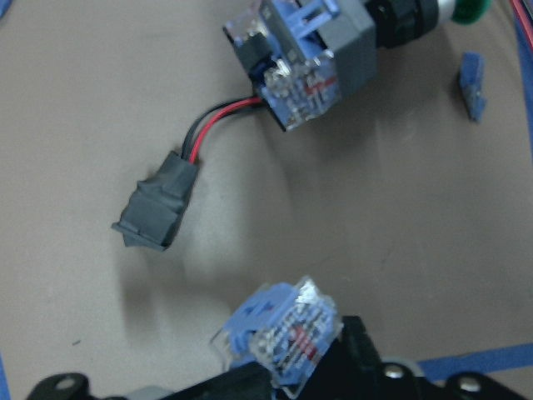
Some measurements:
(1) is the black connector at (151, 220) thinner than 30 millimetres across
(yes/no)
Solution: yes
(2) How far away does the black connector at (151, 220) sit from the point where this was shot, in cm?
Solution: 14.3 centimetres
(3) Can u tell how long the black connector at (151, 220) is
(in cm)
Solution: 3.7 centimetres
